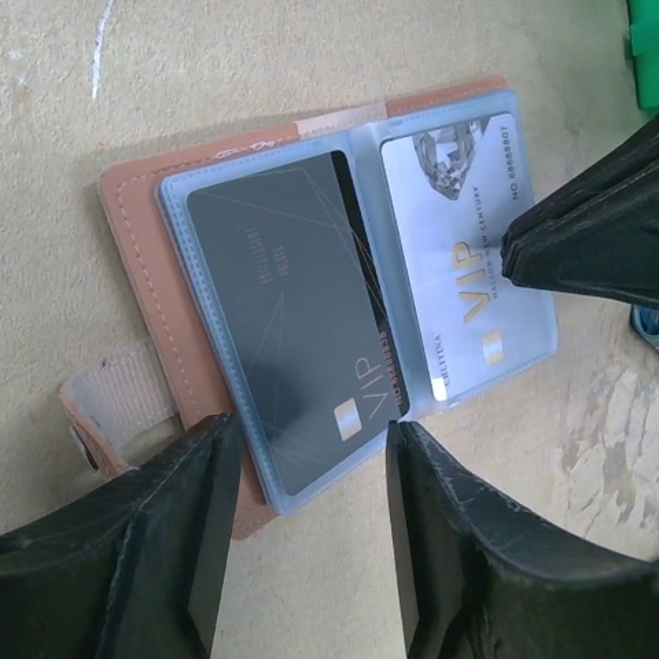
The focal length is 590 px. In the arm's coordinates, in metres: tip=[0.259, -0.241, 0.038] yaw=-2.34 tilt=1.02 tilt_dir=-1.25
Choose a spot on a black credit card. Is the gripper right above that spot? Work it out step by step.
Black credit card: pixel (276, 218)
Where the gripper would land: (279, 424)
Gap right in the image ~ -0.003 m
Gap up in the image ~ 0.055 m
Image right, in the arm's axes = (cos(yaw), sin(yaw)) = (cos(-2.34), sin(-2.34)) = (-0.696, -0.718)
Image up, in the arm's axes = (-sin(yaw), cos(yaw)) = (0.718, -0.696)
Move = gap right * image right + gap up * image up = -0.003 * (-0.696, -0.718) + 0.055 * (0.718, -0.696) = (0.042, -0.036) m
Goal = tip + move = (0.259, -0.241) + (0.042, -0.036) = (0.301, -0.277) m
Length of the move = sqrt(0.042**2 + (-0.036)**2) = 0.055 m
Lined up (within 0.02 m)? 0.055 >= 0.02, so no
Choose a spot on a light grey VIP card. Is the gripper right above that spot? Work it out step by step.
Light grey VIP card: pixel (453, 165)
Where the gripper would land: (279, 424)
Gap right in the image ~ 0.058 m
Gap up in the image ~ 0.080 m
Image right, in the arm's axes = (cos(yaw), sin(yaw)) = (cos(-2.34), sin(-2.34)) = (-0.696, -0.718)
Image up, in the arm's axes = (-sin(yaw), cos(yaw)) = (0.718, -0.696)
Move = gap right * image right + gap up * image up = 0.058 * (-0.696, -0.718) + 0.080 * (0.718, -0.696) = (0.017, -0.097) m
Goal = tip + move = (0.259, -0.241) + (0.017, -0.097) = (0.276, -0.338) m
Length of the move = sqrt(0.017**2 + (-0.097)**2) = 0.098 m
Lined up (within 0.02 m)? 0.098 >= 0.02, so no
